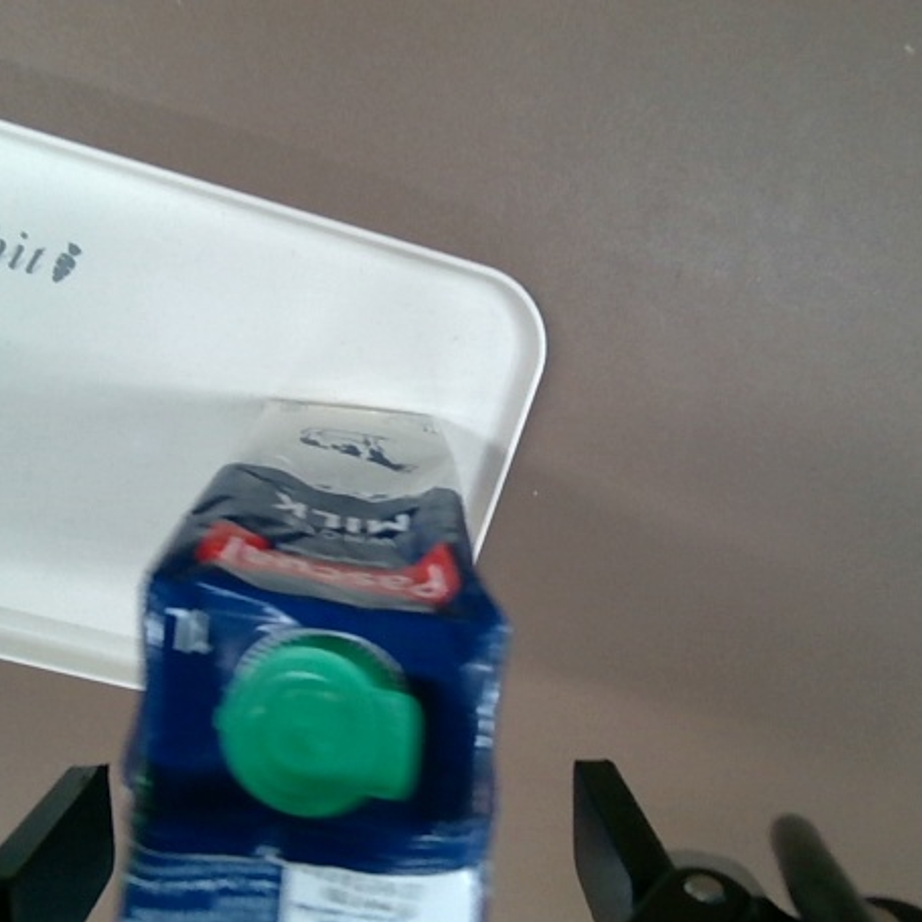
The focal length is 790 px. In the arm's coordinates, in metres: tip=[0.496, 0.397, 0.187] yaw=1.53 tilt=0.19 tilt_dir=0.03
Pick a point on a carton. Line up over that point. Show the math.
Carton: pixel (317, 712)
Going straight down, the gripper lands at: (342, 774)
Gap right in the picture ≈ -0.003 m
Gap up in the picture ≈ 0.026 m
Picture right, in the arm's axes = (cos(yaw), sin(yaw)) = (cos(1.53), sin(1.53)) = (0.041, 0.999)
Picture up, in the arm's axes = (-sin(yaw), cos(yaw)) = (-0.999, 0.041)
Move = gap right · picture right + gap up · picture up = -0.003 · (0.041, 0.999) + 0.026 · (-0.999, 0.041) = (-0.026, -0.002) m
Target = tip + move = (0.496, 0.397) + (-0.026, -0.002) = (0.470, 0.395) m
Distance to move = √((-0.026)² + (-0.002)²) = 0.026 m
Lined up already (within 0.02 m)? 0.026 ≥ 0.02, so no
